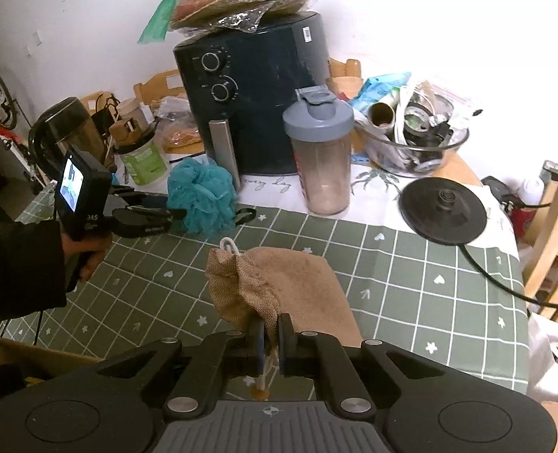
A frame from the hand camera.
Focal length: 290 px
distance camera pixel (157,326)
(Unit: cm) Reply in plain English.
From where the picture was taken, pixel (157,326) is about 35.6 cm away.
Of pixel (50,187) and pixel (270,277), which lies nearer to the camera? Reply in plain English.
Of pixel (50,187) and pixel (270,277), the camera is closer to pixel (270,277).
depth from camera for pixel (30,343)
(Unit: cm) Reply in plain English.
Relative to the camera, pixel (30,343) sits at a depth of 36.0 cm.
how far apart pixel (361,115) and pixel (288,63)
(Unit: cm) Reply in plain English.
Pixel (361,115) and pixel (288,63) are 13.1 cm apart.
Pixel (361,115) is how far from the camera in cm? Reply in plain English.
Along the camera's viewing axis, pixel (361,115) is 37.6 cm out.
